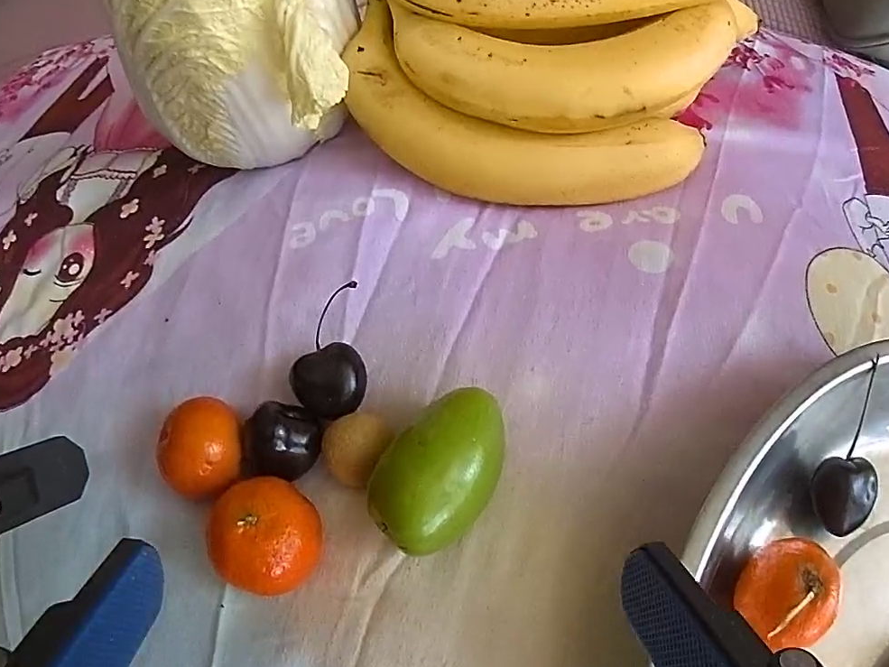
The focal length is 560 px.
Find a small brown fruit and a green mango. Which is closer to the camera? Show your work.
Small brown fruit: at (356, 450), depth ≈ 18.6 cm
Green mango: at (439, 470), depth ≈ 16.5 cm
Depths: 16.5 < 18.6
Closer to the camera: green mango
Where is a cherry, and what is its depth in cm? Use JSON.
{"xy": [846, 495], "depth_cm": 13.7}
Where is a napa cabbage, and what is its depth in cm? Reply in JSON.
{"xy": [225, 5], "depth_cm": 16.4}
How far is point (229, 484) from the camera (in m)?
0.195
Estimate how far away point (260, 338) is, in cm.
22.9
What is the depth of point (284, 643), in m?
0.178
